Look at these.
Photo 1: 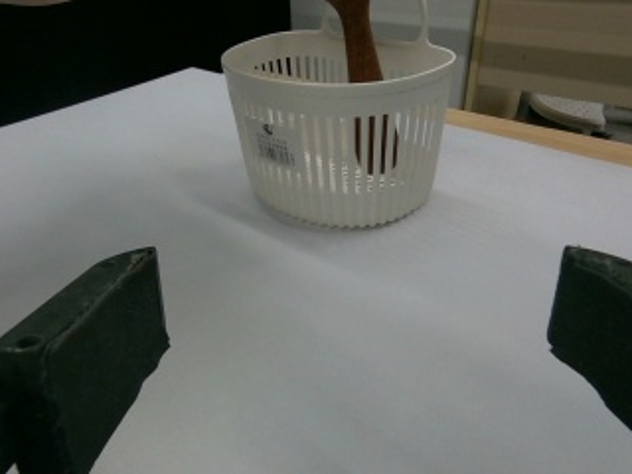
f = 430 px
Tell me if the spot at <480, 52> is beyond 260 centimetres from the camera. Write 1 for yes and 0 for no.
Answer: 0
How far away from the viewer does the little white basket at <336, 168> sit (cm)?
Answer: 27
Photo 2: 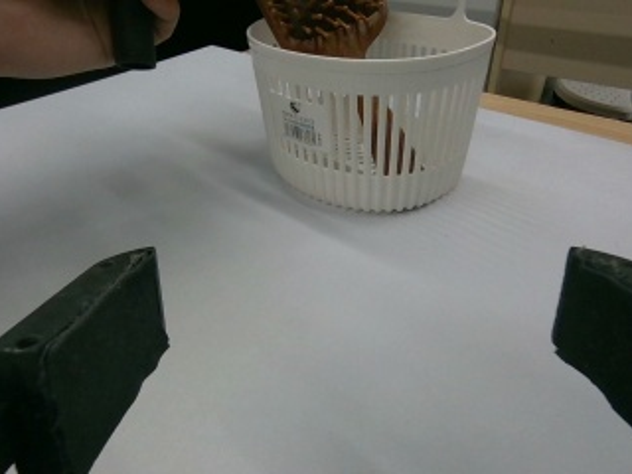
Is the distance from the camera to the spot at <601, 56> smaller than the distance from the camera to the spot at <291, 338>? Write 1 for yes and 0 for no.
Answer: 0
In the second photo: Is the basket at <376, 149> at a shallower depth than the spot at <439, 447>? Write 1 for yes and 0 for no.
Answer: 0
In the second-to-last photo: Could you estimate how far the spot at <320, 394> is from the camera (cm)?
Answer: 20
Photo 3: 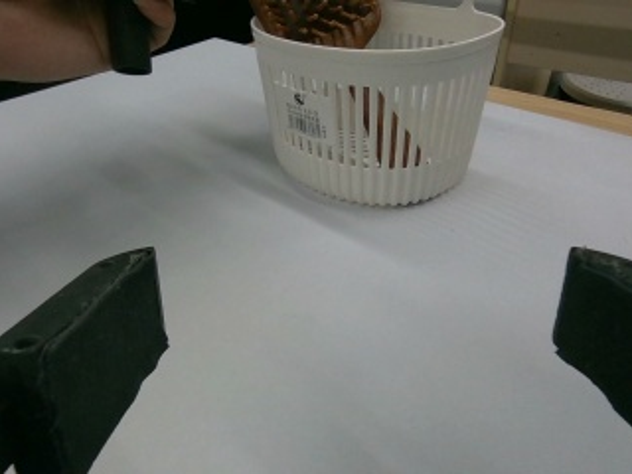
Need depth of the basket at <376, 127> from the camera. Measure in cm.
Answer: 25
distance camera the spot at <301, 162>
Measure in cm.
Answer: 29
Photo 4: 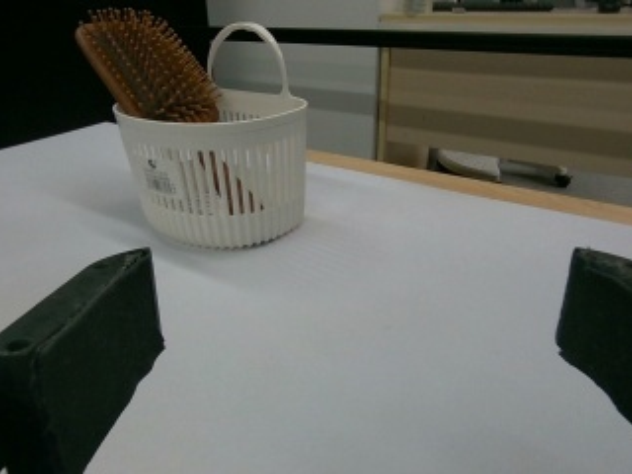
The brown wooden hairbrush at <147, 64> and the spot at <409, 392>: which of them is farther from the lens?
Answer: brown wooden hairbrush at <147, 64>
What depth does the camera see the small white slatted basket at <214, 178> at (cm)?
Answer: 31
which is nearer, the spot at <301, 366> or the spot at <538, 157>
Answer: spot at <301, 366>
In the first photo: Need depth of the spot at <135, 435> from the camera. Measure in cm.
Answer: 18
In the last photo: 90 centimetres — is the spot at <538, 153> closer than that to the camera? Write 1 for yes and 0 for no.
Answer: 0
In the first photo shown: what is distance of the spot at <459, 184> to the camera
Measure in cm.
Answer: 34
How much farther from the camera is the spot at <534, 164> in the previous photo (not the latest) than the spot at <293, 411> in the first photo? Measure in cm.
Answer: 13
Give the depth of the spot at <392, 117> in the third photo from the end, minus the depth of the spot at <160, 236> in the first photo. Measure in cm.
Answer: -6
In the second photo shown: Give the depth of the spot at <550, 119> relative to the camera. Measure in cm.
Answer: 43
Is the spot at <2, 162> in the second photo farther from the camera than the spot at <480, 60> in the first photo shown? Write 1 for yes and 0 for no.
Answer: 0
